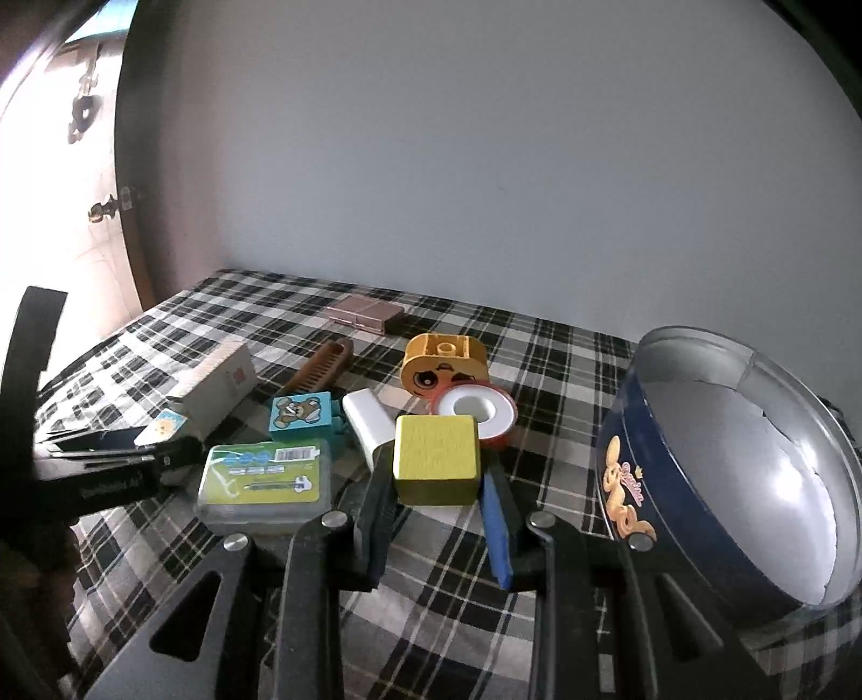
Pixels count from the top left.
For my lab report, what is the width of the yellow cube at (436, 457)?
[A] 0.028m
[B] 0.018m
A
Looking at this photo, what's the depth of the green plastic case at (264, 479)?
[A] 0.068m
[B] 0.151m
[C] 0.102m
B
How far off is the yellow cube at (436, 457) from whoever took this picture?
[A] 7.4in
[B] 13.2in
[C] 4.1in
C
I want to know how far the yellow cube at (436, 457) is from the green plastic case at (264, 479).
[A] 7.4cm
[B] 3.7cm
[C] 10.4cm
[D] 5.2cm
C
